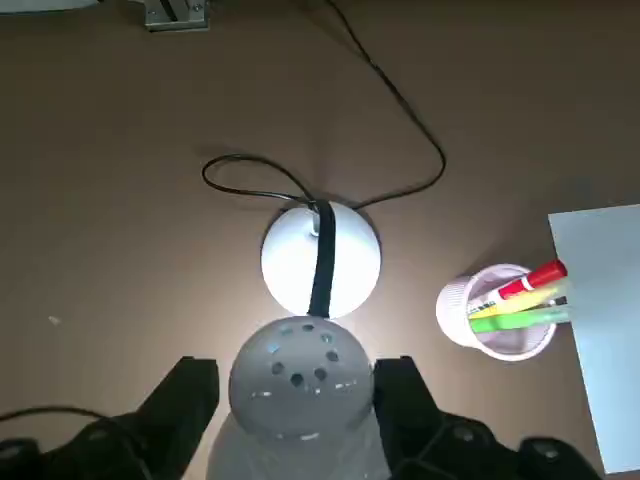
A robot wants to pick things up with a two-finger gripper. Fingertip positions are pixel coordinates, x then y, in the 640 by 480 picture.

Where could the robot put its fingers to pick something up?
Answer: [[529, 261], [543, 357]]

